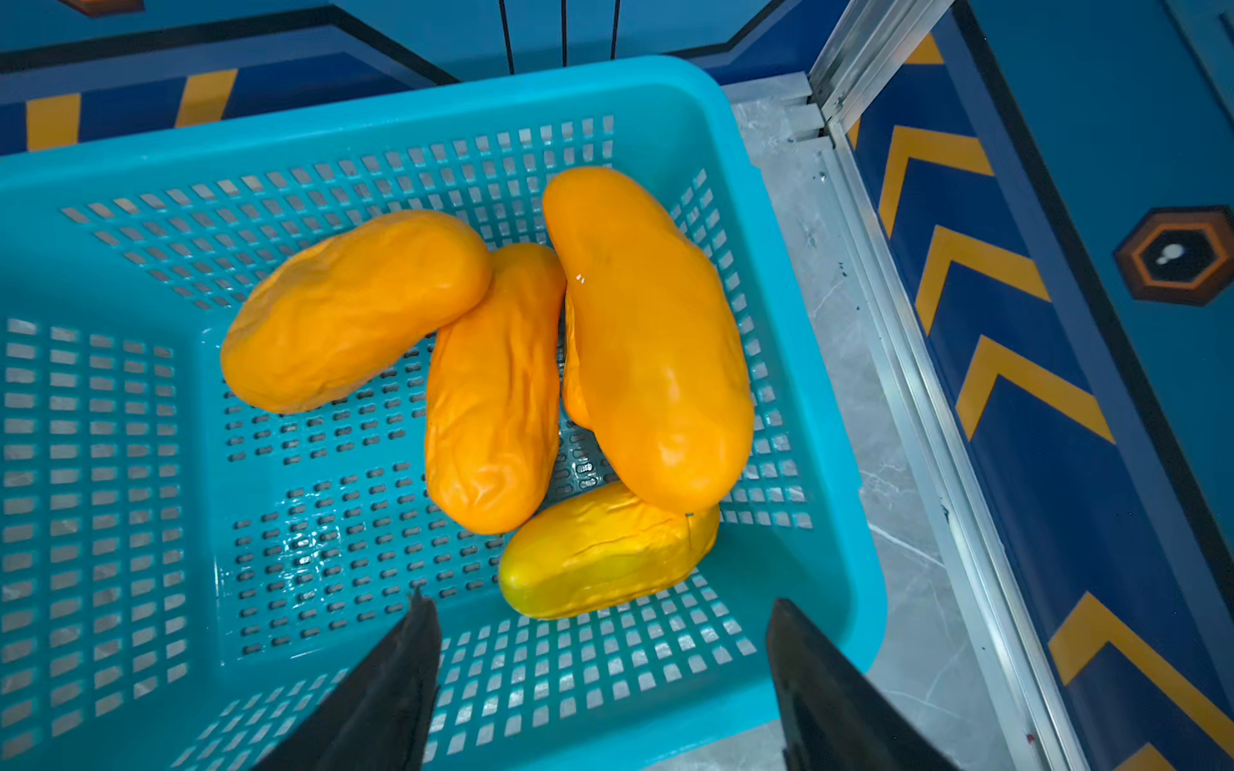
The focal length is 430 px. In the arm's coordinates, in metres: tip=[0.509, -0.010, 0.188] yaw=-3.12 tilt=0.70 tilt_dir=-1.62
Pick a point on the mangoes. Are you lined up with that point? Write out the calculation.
Mangoes: pixel (495, 388)
Spot straight below the gripper: (590, 551)
Gap right in the picture ≈ -0.047 m
Gap up in the picture ≈ 0.071 m
Picture right, in the arm's axes = (cos(yaw), sin(yaw)) = (cos(-3.12), sin(-3.12)) = (-1.000, -0.022)
Picture up, in the arm's axes = (-sin(yaw), cos(yaw)) = (0.022, -1.000)
Move = gap right × picture right + gap up × picture up = -0.047 × (-1.000, -0.022) + 0.071 × (0.022, -1.000) = (0.049, -0.070) m
New position = tip + move = (0.509, -0.010) + (0.049, -0.070) = (0.558, -0.080) m
Length of the move = √(0.049² + (-0.070)²) = 0.085 m
Lined up (within 0.02 m)? 0.085 ≥ 0.02, so no
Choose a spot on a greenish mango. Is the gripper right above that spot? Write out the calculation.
Greenish mango: pixel (607, 555)
Spot straight below the gripper: (590, 551)
Gap right in the picture ≈ 0.008 m
Gap up in the picture ≈ -0.001 m
Picture right, in the arm's axes = (cos(yaw), sin(yaw)) = (cos(-3.12), sin(-3.12)) = (-1.000, -0.022)
Picture up, in the arm's axes = (-sin(yaw), cos(yaw)) = (0.022, -1.000)
Move = gap right × picture right + gap up × picture up = 0.008 × (-1.000, -0.022) + (-0.001) × (0.022, -1.000) = (-0.008, 0.001) m
New position = tip + move = (0.509, -0.010) + (-0.008, 0.001) = (0.501, -0.009) m
Length of the move = √((-0.008)² + 0.001²) = 0.008 m
Lined up (within 0.02 m)? 0.008 < 0.02, so yes
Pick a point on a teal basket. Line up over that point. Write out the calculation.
Teal basket: pixel (121, 374)
Spot straight below the gripper: (590, 551)
Gap right in the picture ≈ -0.239 m
Gap up in the picture ≈ 0.077 m
Picture right, in the arm's axes = (cos(yaw), sin(yaw)) = (cos(-3.12), sin(-3.12)) = (-1.000, -0.022)
Picture up, in the arm's axes = (-sin(yaw), cos(yaw)) = (0.022, -1.000)
Move = gap right × picture right + gap up × picture up = -0.239 × (-1.000, -0.022) + 0.077 × (0.022, -1.000) = (0.241, -0.072) m
New position = tip + move = (0.509, -0.010) + (0.241, -0.072) = (0.750, -0.082) m
Length of the move = √(0.241² + (-0.072)²) = 0.252 m
Lined up before the move (within 0.02 m)? 0.252 ≥ 0.02, so no
